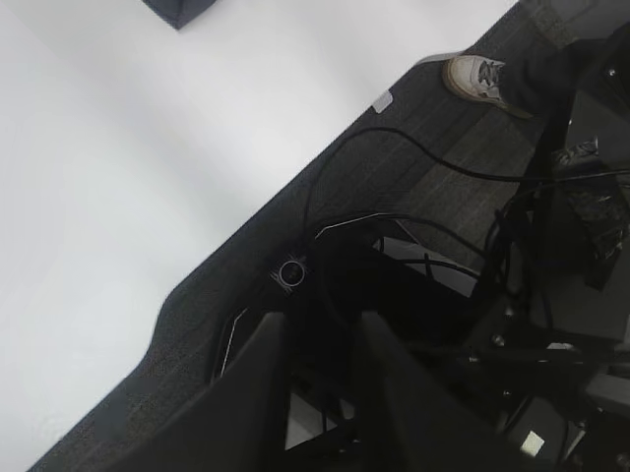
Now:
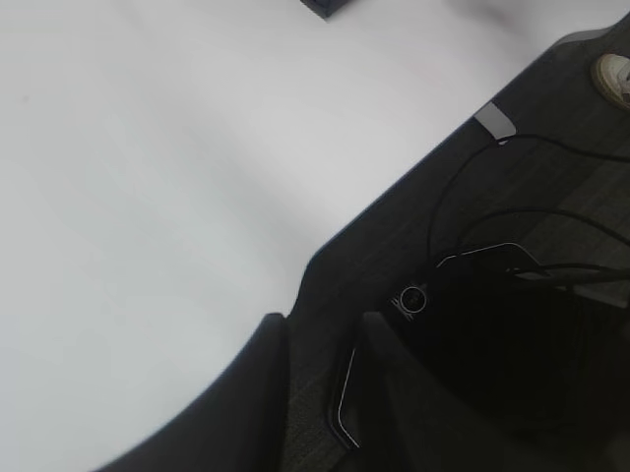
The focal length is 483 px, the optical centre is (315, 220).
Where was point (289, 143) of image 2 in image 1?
[139, 173]
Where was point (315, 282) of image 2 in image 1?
hidden
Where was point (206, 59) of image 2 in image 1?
[32, 72]
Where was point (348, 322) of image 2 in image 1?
[230, 293]
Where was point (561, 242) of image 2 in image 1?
[428, 207]
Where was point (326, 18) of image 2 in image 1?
[176, 29]
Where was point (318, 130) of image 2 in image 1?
[172, 158]
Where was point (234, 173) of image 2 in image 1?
[74, 210]
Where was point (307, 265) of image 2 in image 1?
[163, 306]
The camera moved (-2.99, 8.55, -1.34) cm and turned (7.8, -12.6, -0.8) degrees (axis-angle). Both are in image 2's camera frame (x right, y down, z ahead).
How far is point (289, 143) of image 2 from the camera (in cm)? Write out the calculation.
Same point in image 1: (139, 173)
Lens distortion: small
Corrected for the turn = (139, 173) rotated by (-7.8, 12.6, 0.8) degrees = (253, 238)
Parallax in y = 238 - 143 = 95 px
Pixels from centre = 238 - 220 = 18 px
Depth = (focal length × move down - pixels from centre × move ahead) / parallax = (483 × 8.55 - 18 × (-1.34)) / 95 = (4129.65 - (-24.12)) / 95 = 4153.77 / 95 = 43.7 cm
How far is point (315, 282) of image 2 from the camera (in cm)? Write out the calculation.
Same point in image 1: hidden, so can't triangulate
Depth by eye ≈ 113.2 cm
